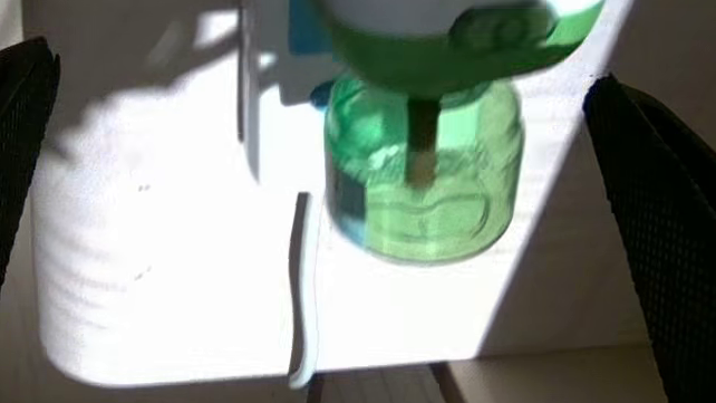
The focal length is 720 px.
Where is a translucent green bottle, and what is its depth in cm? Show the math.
Pixel: (417, 189)
Edge pixels: (328, 167), (518, 172)
Span in pixels = √((518 - 328)² + (172 - 167)²) = 190 px
True span ≈ 4.1 cm
Depth = focal length · true span / span in pixels = 720 · 4.1 / 190 = 15.5 cm
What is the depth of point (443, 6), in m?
0.115
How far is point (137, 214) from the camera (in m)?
0.268
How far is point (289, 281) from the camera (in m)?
0.302
